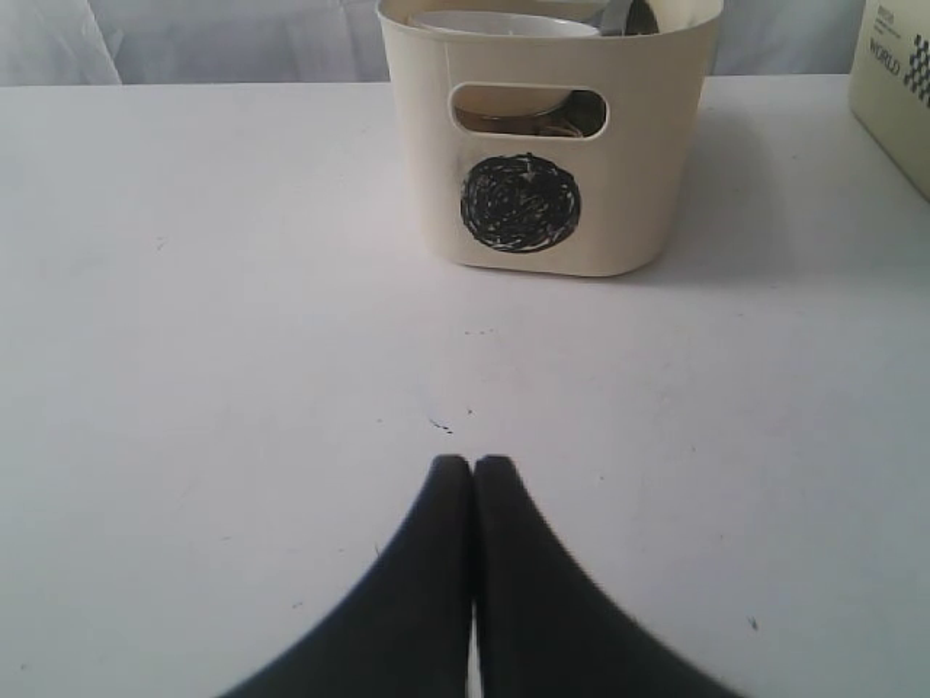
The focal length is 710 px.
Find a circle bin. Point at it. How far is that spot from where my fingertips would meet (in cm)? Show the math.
Where the fingertips would meet: pixel (472, 507), depth ≈ 12.0 cm
Circle bin: pixel (579, 207), depth ≈ 38.4 cm
Forward = object depth - fingertip depth = 38.4 - 12.0 = 26.4 cm
Right of the fingertips ≈ 6.1 cm
Down from the fingertips ≈ -9.1 cm
Distance = √(forward² + right² + down²) = √(26.4² + 6.1² + (-9.1)²) = 28.6 cm
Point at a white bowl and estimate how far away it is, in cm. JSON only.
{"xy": [491, 101], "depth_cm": 37.4}
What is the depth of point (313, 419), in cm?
34.2
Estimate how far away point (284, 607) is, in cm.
26.8
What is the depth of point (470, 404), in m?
0.345
